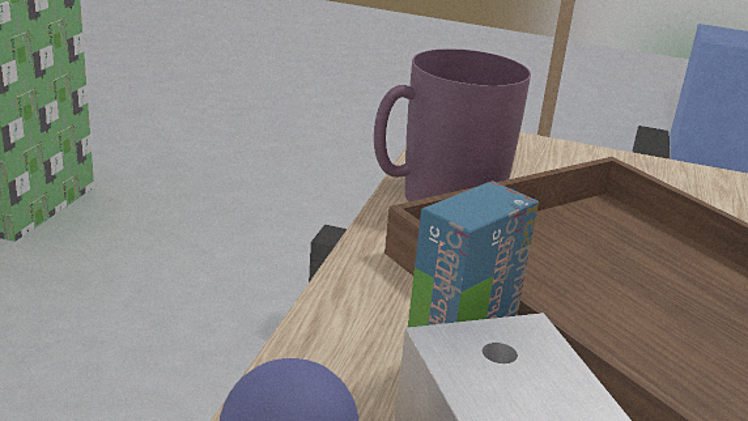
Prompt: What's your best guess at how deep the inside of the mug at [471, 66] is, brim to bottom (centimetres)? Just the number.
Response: 11.4

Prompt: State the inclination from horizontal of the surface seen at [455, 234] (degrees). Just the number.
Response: 89

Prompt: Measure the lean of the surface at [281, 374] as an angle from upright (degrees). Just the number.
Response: 82

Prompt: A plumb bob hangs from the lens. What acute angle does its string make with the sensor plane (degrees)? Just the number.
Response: 26

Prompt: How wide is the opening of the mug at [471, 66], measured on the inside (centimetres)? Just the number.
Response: 9.3

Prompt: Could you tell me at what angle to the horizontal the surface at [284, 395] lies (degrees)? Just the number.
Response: 24

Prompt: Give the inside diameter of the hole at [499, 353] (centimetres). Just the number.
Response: 1.8

